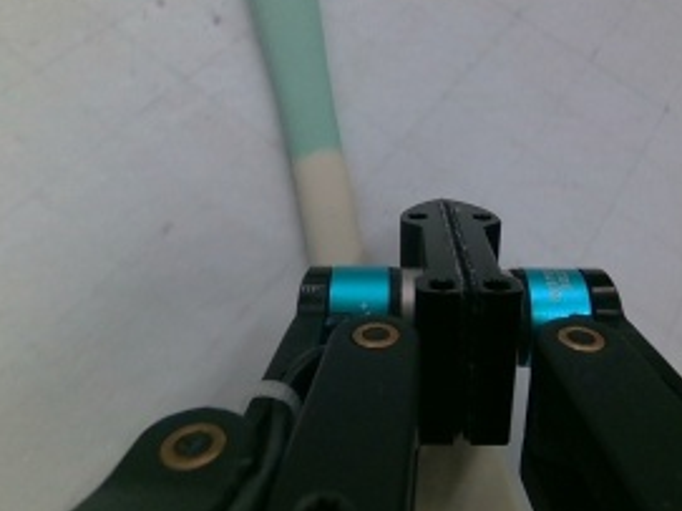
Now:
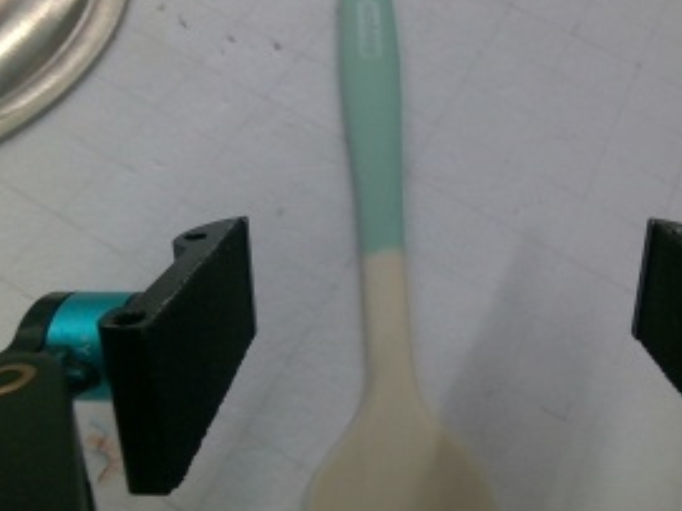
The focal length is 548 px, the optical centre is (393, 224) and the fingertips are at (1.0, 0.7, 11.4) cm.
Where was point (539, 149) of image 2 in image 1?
[528, 194]
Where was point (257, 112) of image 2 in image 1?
[169, 95]
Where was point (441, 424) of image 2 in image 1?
out of view
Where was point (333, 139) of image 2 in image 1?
[261, 143]
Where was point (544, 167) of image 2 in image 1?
[531, 218]
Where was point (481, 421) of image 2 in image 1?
out of view
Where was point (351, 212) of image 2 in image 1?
[260, 241]
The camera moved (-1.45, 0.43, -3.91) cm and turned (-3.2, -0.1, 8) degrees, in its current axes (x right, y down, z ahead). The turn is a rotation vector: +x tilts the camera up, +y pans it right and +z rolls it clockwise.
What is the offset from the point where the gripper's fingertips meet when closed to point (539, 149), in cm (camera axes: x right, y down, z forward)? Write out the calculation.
In image 1: (528, 194)
Lens distortion: small
Without the rotation = (528, 194) rotated by (3.2, 0.1, -8) degrees = (522, 145)
Shift in x = 522 - 539 = -17 px
Pixels from centre = 522 - 393 = 129 px
Depth = (focal length * move right - pixels from centre * move ahead) / shift = (548 * (-1.45) - 129 * (-3.91)) / (-17) = (-794.6 - (-504.39)) / (-17) = -290.21 / (-17) = 17.1 cm
Right of the camera = (x - centre x) * depth / focal length = (539 - 393) * 17.1 / 548 = 4.6 cm
Down from the camera = (y - centre y) * depth / focal length = (149 - 224) * 17.1 / 548 = -2.3 cm
From the fingertips = (right, down, depth) - fingertips = (4.6, -2.3, 17.1) - (1.0, 0.7, 11.4) = (3.6, -3.0, 5.7) cm
Would the fingertips close on that exact spot? no
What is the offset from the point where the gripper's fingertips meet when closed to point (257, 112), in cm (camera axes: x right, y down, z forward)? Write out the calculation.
In image 1: (169, 95)
Lens distortion: small
Without the rotation = (169, 95) rotated by (3.2, 0.1, -8) degrees = (149, 95)
Shift in x = 149 - 257 = -108 px
Pixels from centre = 149 - 393 = -244 px
Depth = (focal length * move right - pixels from centre * move ahead) / shift = (548 * (-1.45) - (-244) * (-3.91)) / (-108) = (-794.6 - 954.04) / (-108) = -1748.64 / (-108) = 16.2 cm
Right of the camera = (x - centre x) * depth / focal length = (257 - 393) * 16.2 / 548 = -4.0 cm
Down from the camera = (y - centre y) * depth / focal length = (112 - 224) * 16.2 / 548 = -3.3 cm
From the fingertips = (right, down, depth) - fingertips = (-4.0, -3.3, 16.2) - (1.0, 0.7, 11.4) = (-5.0, -4.0, 4.8) cm
Would the fingertips close on that exact spot? no
